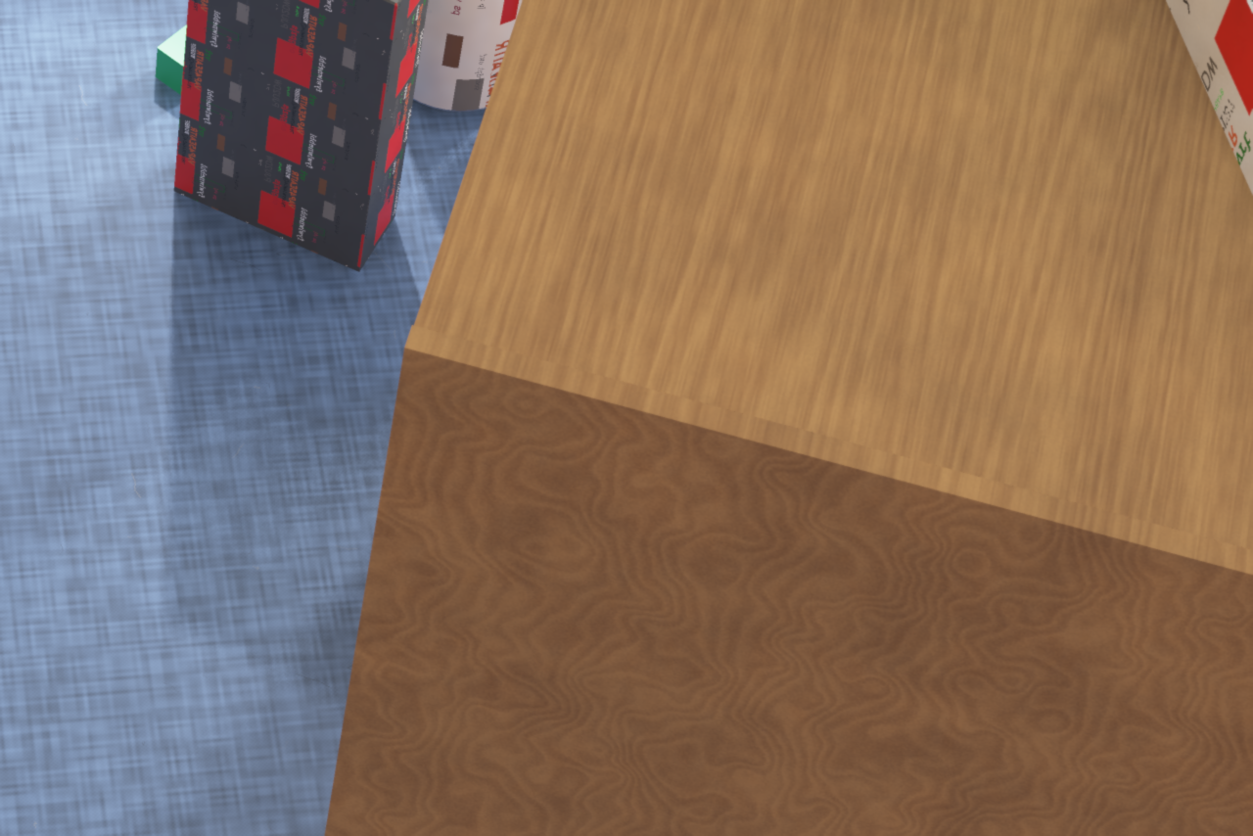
I want to know how far the point at (594,835) is from the camera. Use centimetres.
120 cm
I want to know how far the point at (362,162) is from the camera. Use centimetres.
162 cm
I want to know how far the point at (209,17) is from the camera. Use centimetres.
159 cm
I want to know how far the point at (907,767) is from the camera. Use centimetres.
113 cm
I want to know how far the point at (273,84) is from the camera. Use centimetres.
160 cm
I want to know how far the point at (961,699) is from the camera. Use centimetres.
109 cm
From the camera, how far is the point at (825,614) (centimetres)?
108 cm
Checking: how far is the point at (273,84) from the point at (907,767) (centimetres)?
60 cm
